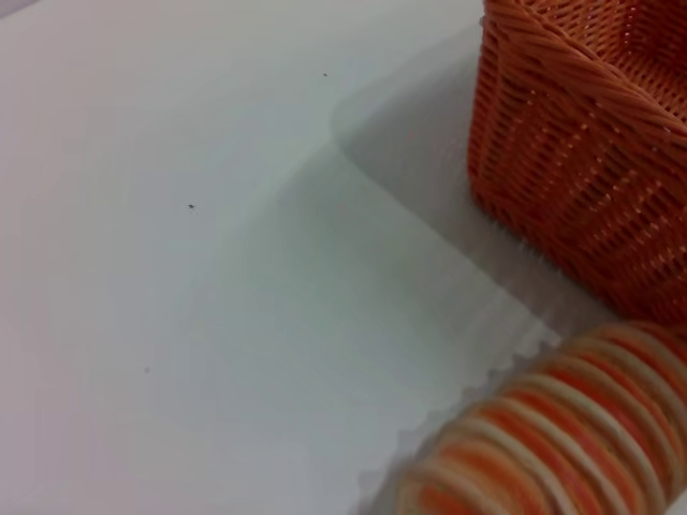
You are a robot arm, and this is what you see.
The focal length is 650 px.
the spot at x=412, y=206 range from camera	30cm
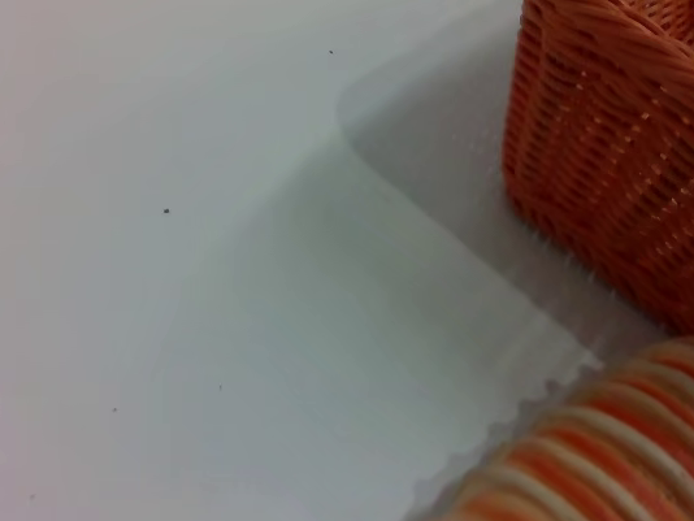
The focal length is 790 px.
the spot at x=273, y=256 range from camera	27cm
